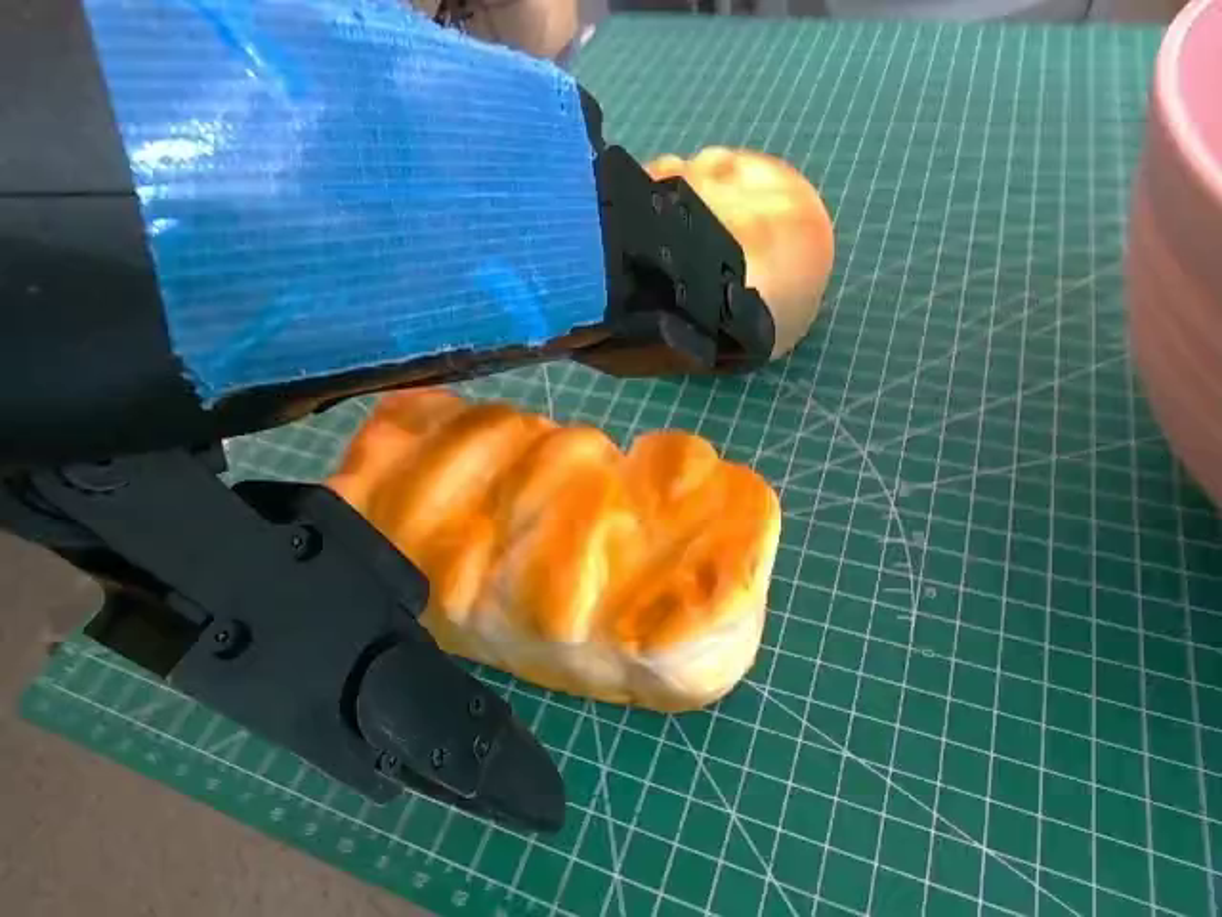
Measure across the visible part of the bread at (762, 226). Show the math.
Physical size ≈ 6.2 cm
Edge pixels: (709, 147), (818, 308)
Size in pixels = √((818 - 709)² + (308 - 147)²) = 194 px
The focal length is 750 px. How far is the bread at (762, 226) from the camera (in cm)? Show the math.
Depth = focal length · physical size / size in pixels = 750 · 6.2 / 194 = 24.0 cm
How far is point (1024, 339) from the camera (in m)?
0.233
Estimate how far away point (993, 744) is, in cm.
15.9
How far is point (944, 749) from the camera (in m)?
0.160
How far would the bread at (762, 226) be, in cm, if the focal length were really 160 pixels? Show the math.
Depth = focal length · physical size / size in pixels = 160 · 6.2 / 194 = 5.1 cm
